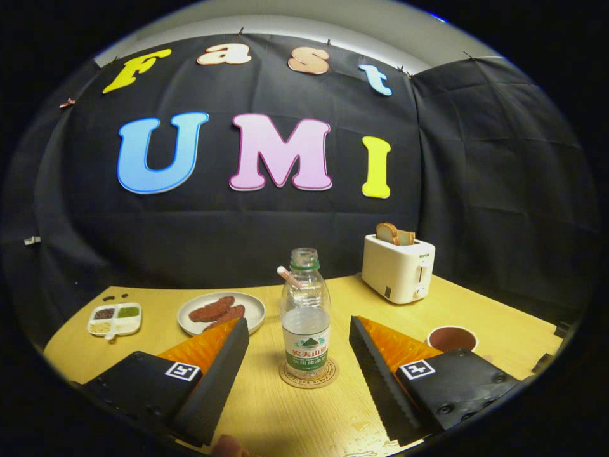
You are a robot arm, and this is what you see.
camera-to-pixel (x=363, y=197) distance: 83.7 centimeters
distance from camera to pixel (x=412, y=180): 96.7 centimeters
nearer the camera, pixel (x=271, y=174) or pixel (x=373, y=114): pixel (x=271, y=174)
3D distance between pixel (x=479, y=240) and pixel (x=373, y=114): 90.9 centimeters
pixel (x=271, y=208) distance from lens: 69.0 centimeters
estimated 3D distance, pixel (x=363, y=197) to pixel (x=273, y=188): 38.1 centimeters
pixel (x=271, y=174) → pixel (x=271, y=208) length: 13.6 centimeters
